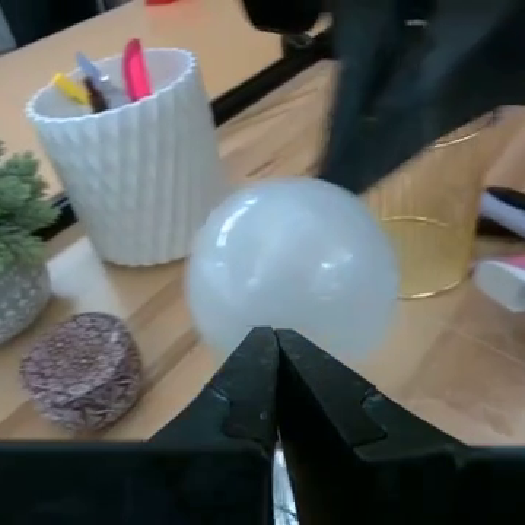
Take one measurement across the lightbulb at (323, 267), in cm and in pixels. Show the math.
Real size ≈ 5.6 cm
Endpoints: (189, 264), (396, 269)
Size in the image = √((396 − 189)² + (269 − 264)²) = 207 px
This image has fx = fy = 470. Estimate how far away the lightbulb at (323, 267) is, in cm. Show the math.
Depth = focal length × real size / size in the image = 470 × 5.6 / 207 = 12.7 cm
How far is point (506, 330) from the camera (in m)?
0.252
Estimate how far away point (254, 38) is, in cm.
74.6
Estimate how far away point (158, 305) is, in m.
0.321
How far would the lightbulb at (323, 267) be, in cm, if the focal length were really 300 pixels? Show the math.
Depth = focal length × real size / size in the image = 300 × 5.6 / 207 = 8.1 cm
